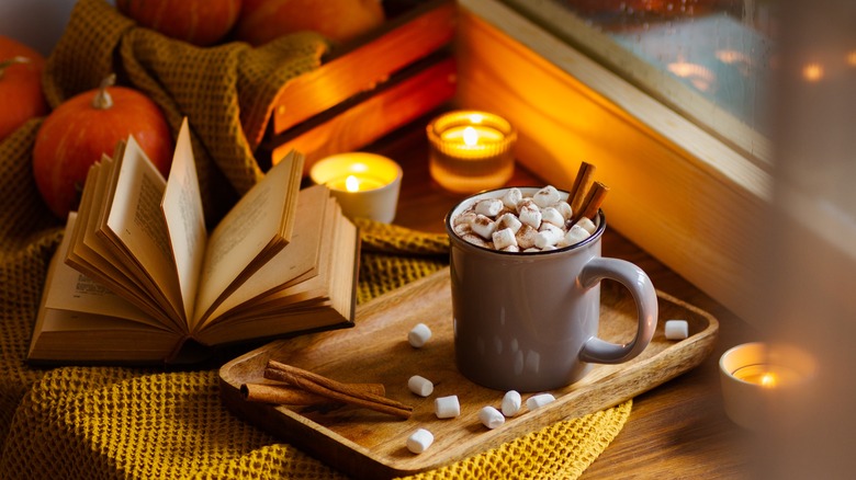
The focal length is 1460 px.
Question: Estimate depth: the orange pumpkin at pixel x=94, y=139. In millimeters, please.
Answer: 1061 millimeters

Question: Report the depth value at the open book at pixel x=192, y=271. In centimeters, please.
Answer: 93.9 centimeters

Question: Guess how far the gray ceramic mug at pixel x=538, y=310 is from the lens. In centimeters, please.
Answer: 83.7 centimeters

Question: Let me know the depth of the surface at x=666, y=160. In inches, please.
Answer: 39.7 inches

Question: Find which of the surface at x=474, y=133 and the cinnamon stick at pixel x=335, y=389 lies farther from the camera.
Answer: the surface at x=474, y=133

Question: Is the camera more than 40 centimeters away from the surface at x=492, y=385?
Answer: yes

